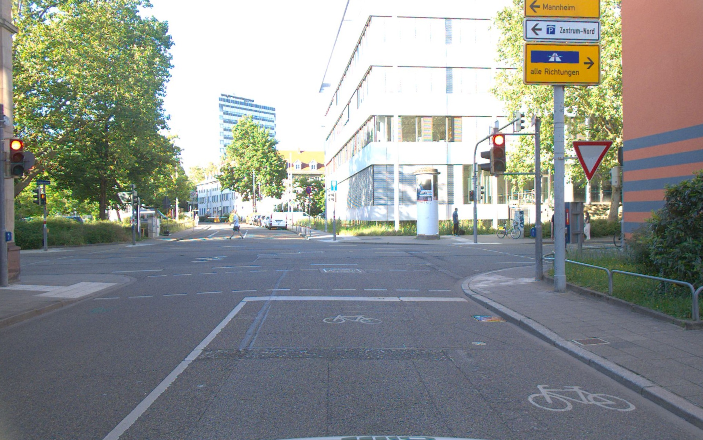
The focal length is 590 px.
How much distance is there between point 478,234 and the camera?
1563 inches

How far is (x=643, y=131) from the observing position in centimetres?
1644

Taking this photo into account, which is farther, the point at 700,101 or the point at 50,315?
the point at 700,101

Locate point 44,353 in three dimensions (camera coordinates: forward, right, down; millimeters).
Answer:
(7255, -3844, 1598)

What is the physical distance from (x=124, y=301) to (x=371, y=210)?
36.6 metres

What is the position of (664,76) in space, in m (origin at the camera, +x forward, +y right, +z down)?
(15.51, 8.06, -3.49)

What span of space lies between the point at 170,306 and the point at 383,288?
452 cm

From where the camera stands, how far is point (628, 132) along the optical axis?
56.1ft

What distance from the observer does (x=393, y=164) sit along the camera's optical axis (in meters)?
47.3

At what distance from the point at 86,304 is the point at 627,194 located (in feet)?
47.5

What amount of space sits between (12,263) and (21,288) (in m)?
1.04

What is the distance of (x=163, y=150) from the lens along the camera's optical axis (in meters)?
46.8

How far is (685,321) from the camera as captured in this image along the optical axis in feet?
25.6

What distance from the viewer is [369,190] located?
49548 mm

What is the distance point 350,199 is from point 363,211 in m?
9.28

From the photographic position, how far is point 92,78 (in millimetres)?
30297

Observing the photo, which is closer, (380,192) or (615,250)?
(615,250)

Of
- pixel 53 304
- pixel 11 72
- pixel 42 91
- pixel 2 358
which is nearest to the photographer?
pixel 2 358

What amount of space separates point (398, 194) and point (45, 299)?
33141 mm

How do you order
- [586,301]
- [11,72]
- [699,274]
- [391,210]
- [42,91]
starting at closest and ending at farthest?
1. [699,274]
2. [586,301]
3. [11,72]
4. [42,91]
5. [391,210]

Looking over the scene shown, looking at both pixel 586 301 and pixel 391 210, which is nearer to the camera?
pixel 586 301

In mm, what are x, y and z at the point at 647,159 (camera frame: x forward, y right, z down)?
(16275, 8003, -1495)

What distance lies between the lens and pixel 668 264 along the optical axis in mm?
9236
